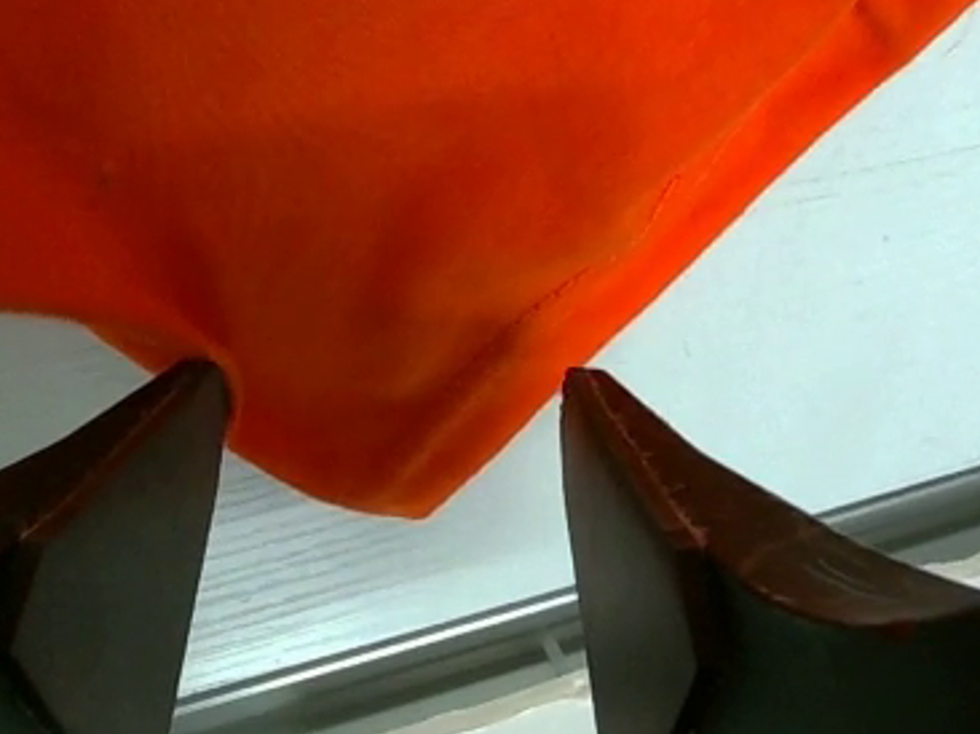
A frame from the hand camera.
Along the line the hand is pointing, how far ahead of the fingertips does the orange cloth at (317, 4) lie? about 2.4cm
